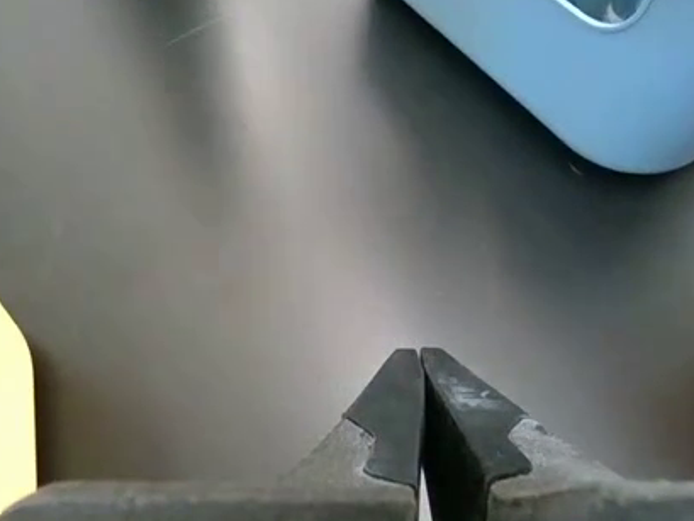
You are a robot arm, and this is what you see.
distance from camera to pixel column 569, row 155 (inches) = 11.2
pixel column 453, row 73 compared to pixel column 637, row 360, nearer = pixel column 637, row 360
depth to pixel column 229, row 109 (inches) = 11.7
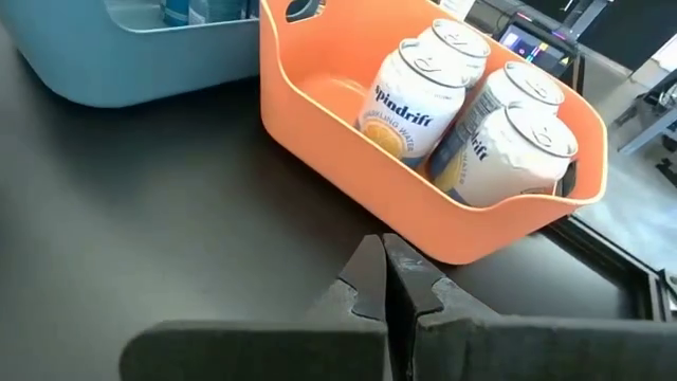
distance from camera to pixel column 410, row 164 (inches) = 10.8
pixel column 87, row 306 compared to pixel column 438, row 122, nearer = pixel column 87, row 306
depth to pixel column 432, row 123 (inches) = 9.5
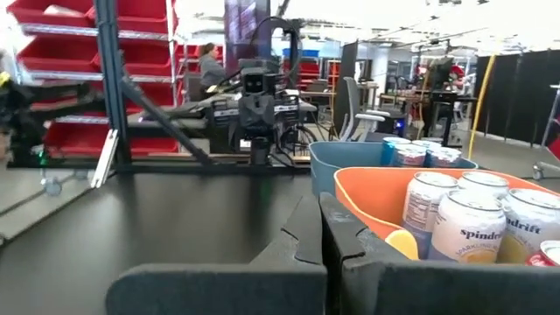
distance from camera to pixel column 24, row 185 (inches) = 24.1
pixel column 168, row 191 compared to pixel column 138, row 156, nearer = pixel column 168, row 191
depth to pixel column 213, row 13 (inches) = 191.4
